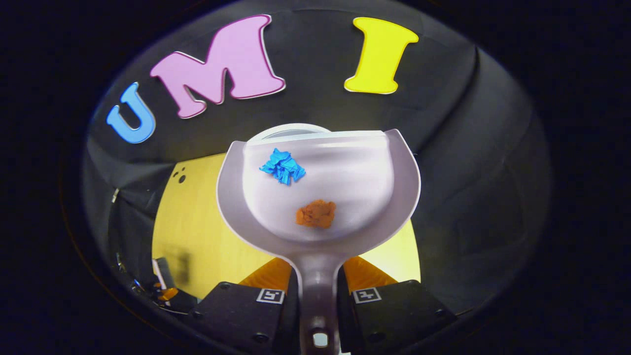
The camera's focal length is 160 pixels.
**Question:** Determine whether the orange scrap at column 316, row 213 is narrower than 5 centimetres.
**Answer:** yes

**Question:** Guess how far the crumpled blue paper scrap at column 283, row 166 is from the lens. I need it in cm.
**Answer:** It's 16.5 centimetres away.

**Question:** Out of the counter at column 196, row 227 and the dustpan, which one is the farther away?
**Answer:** Farther: the counter

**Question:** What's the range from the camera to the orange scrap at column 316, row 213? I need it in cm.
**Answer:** Somewhere near 15.0 centimetres.

